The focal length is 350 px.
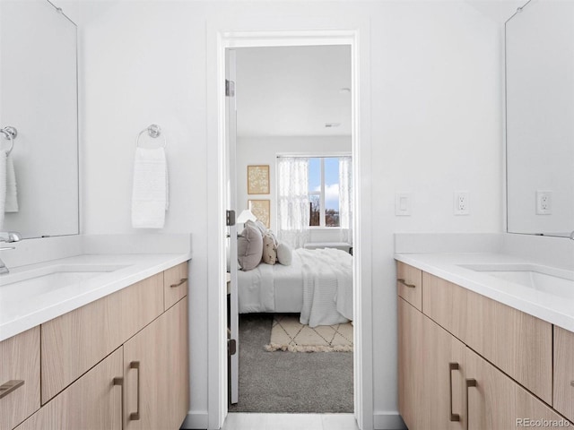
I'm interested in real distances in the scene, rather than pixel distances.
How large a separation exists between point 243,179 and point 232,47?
4.89m

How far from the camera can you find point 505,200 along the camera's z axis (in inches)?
67.7

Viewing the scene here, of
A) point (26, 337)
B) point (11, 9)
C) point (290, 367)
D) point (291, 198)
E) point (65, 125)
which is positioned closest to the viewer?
point (26, 337)

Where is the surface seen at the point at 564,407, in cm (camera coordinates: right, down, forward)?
(53, 37, 66)

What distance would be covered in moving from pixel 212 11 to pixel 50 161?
3.47ft

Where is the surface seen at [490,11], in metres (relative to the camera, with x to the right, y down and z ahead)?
(1.00, -1.01, 1.72)

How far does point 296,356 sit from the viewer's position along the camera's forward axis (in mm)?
2562

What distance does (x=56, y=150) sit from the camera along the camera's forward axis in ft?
5.22

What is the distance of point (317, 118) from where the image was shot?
5.45m

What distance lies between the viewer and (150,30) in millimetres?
1764

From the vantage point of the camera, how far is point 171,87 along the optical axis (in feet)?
5.78

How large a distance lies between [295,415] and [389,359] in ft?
1.98

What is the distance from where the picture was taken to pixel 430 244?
5.69 ft

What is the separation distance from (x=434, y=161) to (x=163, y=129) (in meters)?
1.38

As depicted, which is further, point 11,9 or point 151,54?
point 151,54

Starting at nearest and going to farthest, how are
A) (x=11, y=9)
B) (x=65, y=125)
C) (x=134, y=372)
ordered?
1. (x=134, y=372)
2. (x=11, y=9)
3. (x=65, y=125)

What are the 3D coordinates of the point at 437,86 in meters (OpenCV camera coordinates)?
(0.75, -0.65, 1.75)

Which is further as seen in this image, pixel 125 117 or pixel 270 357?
pixel 270 357

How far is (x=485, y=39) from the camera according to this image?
174 cm

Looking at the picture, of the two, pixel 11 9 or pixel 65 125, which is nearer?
pixel 11 9

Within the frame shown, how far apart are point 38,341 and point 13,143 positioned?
97 centimetres

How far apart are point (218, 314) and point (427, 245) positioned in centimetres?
110

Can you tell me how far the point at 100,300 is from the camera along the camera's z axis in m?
0.94
